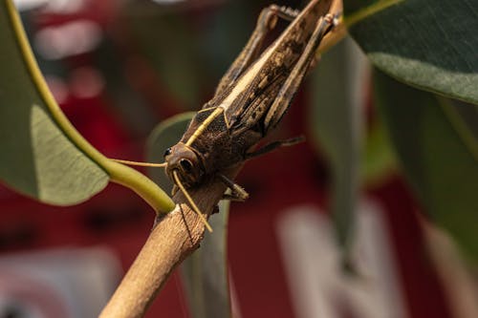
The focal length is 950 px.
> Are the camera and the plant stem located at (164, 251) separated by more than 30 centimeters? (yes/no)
No
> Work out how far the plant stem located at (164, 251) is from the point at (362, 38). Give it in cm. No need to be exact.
8 centimeters
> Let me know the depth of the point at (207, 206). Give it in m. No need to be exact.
0.21 meters
